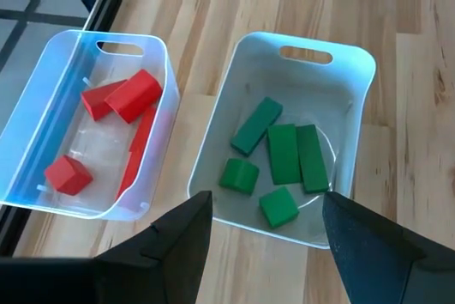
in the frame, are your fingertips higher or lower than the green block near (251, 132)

lower

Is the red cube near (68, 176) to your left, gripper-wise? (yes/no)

yes

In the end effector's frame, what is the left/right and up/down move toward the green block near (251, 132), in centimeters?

left 0.6 centimeters / down 2.7 centimeters

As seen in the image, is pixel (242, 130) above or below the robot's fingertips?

above

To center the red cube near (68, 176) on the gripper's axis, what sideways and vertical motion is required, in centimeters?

left 20.3 centimeters / down 6.6 centimeters

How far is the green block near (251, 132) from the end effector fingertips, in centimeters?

about 21.5 centimeters

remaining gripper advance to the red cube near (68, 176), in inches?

about 6.9 inches

